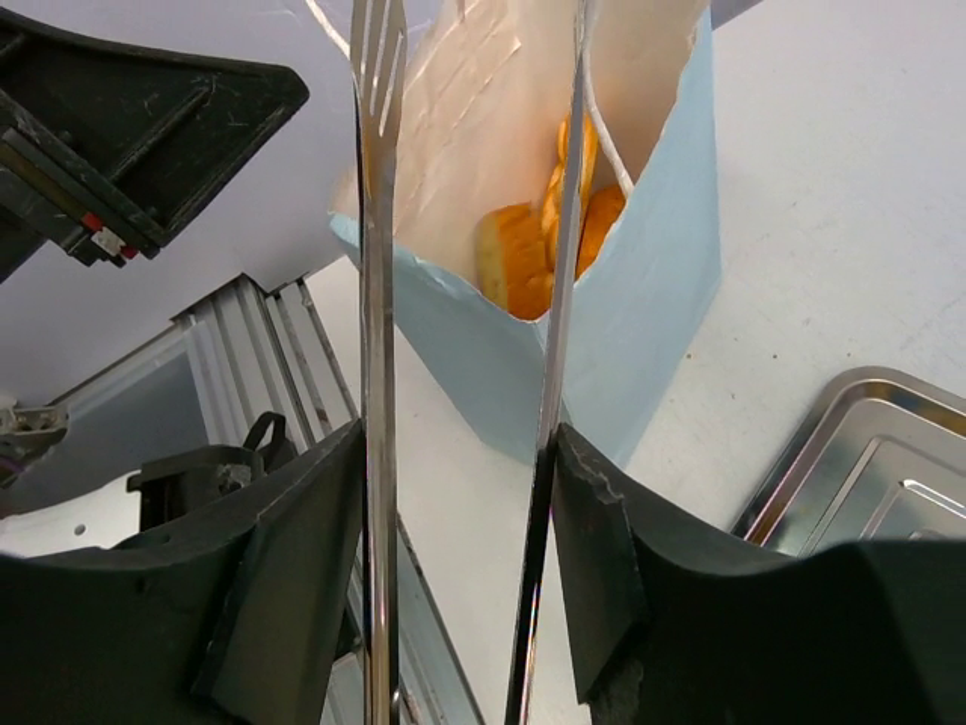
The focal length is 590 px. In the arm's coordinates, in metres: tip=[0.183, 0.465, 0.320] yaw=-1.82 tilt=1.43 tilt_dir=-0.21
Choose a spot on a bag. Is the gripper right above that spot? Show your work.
Bag: at (491, 68)
Spot straight below the gripper: (605, 615)
Gap right in the image ≈ -0.009 m
Gap up in the image ≈ 0.256 m
Image right, in the arm's axes = (cos(yaw), sin(yaw)) = (cos(-1.82), sin(-1.82)) = (-0.247, -0.969)
Image up, in the arm's axes = (-sin(yaw), cos(yaw)) = (0.969, -0.247)
Move = gap right × image right + gap up × image up = -0.009 × (-0.247, -0.969) + 0.256 × (0.969, -0.247) = (0.250, -0.055) m
Target = tip + move = (0.183, 0.465) + (0.250, -0.055) = (0.433, 0.410) m
Distance to move = √(0.250² + (-0.055)²) = 0.256 m
Lined up (within 0.02 m)? 0.256 ≥ 0.02, so no
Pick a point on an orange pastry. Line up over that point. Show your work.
Orange pastry: at (515, 278)
Spot straight below the gripper: (605, 615)
Gap right in the image ≈ -0.024 m
Gap up in the image ≈ 0.190 m
Image right, in the arm's axes = (cos(yaw), sin(yaw)) = (cos(-1.82), sin(-1.82)) = (-0.247, -0.969)
Image up, in the arm's axes = (-sin(yaw), cos(yaw)) = (0.969, -0.247)
Move = gap right × image right + gap up × image up = -0.024 × (-0.247, -0.969) + 0.190 × (0.969, -0.247) = (0.190, -0.024) m
Target = tip + move = (0.183, 0.465) + (0.190, -0.024) = (0.373, 0.441) m
Distance to move = √(0.190² + (-0.024)²) = 0.192 m
Already lined up (within 0.02 m)? 0.192 ≥ 0.02, so no
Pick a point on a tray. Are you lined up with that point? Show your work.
Tray: at (873, 464)
Spot straight below the gripper: (605, 615)
Gap right in the image ≈ 0.183 m
Gap up in the image ≈ 0.083 m
Image right, in the arm's axes = (cos(yaw), sin(yaw)) = (cos(-1.82), sin(-1.82)) = (-0.247, -0.969)
Image up, in the arm's axes = (-sin(yaw), cos(yaw)) = (0.969, -0.247)
Move = gap right × image right + gap up × image up = 0.183 × (-0.247, -0.969) + 0.083 × (0.969, -0.247) = (0.035, -0.198) m
Target = tip + move = (0.183, 0.465) + (0.035, -0.198) = (0.218, 0.267) m
Distance to move = √(0.035² + (-0.198)²) = 0.201 m
Lined up (within 0.02 m)? 0.201 ≥ 0.02, so no
